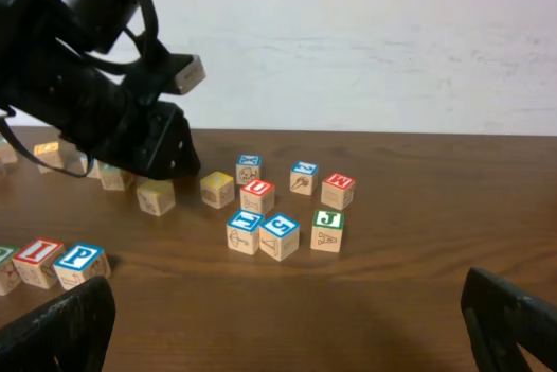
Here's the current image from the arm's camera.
**Depth of the green block seen at (327, 218) from the viewer? (Unit: inches) Return JSON.**
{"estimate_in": 13.9}

**How far should I advance the hand so its fingertips are level with the yellow-topped cube seen at (218, 181)? (Unit: inches) Return JSON.**
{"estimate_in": 11.8}

